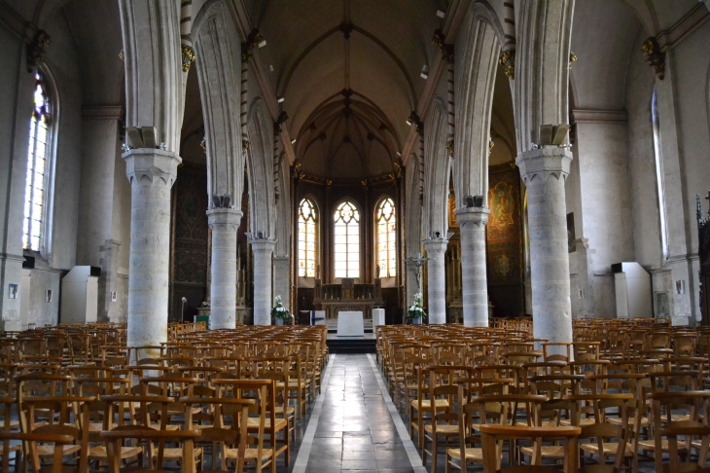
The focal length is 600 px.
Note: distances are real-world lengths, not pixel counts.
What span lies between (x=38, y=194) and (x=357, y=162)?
22645 millimetres

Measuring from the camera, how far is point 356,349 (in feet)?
64.1

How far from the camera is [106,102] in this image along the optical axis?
872 inches

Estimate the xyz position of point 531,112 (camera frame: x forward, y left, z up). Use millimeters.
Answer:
(11828, -3480, 2445)

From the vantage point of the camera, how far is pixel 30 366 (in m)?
5.63

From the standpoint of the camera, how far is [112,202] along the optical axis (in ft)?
72.1

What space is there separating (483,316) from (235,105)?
31.9 feet

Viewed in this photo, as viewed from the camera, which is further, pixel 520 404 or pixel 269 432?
pixel 520 404

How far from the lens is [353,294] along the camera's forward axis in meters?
34.6

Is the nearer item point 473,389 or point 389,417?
point 473,389

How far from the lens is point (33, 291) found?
19.4 metres

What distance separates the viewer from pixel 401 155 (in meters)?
33.6

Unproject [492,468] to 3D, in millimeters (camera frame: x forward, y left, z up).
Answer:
(2539, -582, -982)

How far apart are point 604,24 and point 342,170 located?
21.0 meters

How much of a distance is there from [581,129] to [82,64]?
734 inches

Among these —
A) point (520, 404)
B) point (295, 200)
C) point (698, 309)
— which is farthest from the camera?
point (295, 200)

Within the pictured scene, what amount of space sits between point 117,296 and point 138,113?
1314 centimetres

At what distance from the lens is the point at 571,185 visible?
23406mm

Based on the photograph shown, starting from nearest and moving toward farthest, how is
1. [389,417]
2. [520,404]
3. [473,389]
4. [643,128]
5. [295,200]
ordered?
[473,389] < [520,404] < [389,417] < [643,128] < [295,200]

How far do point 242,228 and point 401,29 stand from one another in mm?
14338

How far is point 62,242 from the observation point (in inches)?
832

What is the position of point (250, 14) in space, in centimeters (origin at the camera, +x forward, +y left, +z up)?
(1978, 345, 733)

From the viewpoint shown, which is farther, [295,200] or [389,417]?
[295,200]
